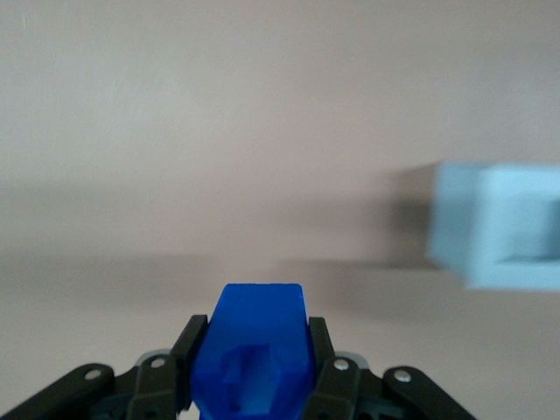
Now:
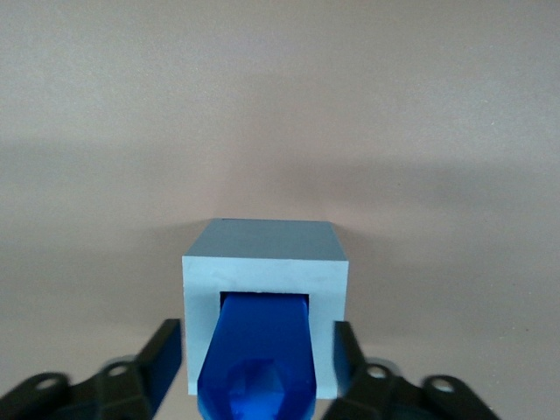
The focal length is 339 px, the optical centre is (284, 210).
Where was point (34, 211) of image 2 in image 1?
[286, 161]
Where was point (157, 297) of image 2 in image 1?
[378, 234]
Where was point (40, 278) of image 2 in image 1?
[282, 219]
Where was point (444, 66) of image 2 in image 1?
out of view
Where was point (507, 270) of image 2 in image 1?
out of view
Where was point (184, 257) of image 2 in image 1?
[478, 171]
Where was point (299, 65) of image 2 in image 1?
[512, 40]
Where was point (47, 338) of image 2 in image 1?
[280, 272]
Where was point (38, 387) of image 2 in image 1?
on the gripper
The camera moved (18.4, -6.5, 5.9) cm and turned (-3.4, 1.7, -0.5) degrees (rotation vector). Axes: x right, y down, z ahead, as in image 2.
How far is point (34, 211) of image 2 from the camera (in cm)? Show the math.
Same point in image 1: (286, 161)
Lens distortion: small
Corrected for the turn = (286, 161) rotated by (3.4, -1.7, 0.5) degrees = (276, 140)
Shift in x = 276 - 34 = 242 px
Pixels from centre = 276 - 284 = -8 px
Depth = (focal length * move right - pixels from centre * move ahead) / shift = (339 * 18.4 - (-8) * 5.9) / 242 = (6237.6 - (-47.2)) / 242 = 6284.8 / 242 = 26.0 cm
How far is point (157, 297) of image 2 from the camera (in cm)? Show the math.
Same point in image 1: (378, 234)
Lens distortion: small
Corrected for the turn = (378, 234) rotated by (3.4, -1.7, 0.5) degrees = (367, 215)
Shift in x = 367 - 157 = 210 px
Pixels from centre = 367 - 284 = 83 px
Depth = (focal length * move right - pixels from centre * move ahead) / shift = (339 * 18.4 - 83 * 5.9) / 210 = (6237.6 - 489.7) / 210 = 5747.9 / 210 = 27.4 cm
